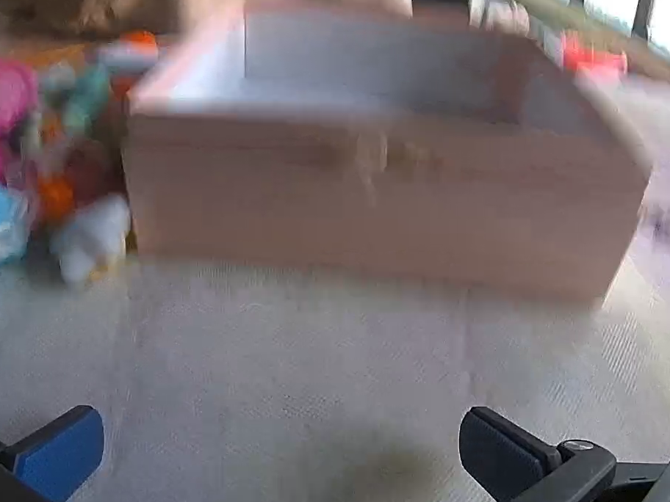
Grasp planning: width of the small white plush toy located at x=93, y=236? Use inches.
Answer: ~1.4 in.
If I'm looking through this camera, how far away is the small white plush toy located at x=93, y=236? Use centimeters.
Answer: ~21.4 cm.
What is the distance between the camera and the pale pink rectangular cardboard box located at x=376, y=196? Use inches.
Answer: ~7.9 in.
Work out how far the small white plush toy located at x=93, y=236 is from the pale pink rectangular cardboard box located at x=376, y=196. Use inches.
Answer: ~4.5 in.
